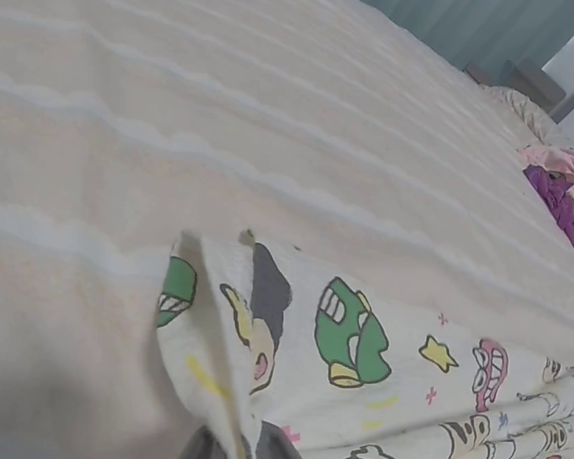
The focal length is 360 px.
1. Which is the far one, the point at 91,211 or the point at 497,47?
point at 497,47
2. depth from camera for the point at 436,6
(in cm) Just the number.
139.7
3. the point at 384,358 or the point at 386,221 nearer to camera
point at 384,358
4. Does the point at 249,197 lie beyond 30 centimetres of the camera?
No
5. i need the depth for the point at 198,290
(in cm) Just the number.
12.0
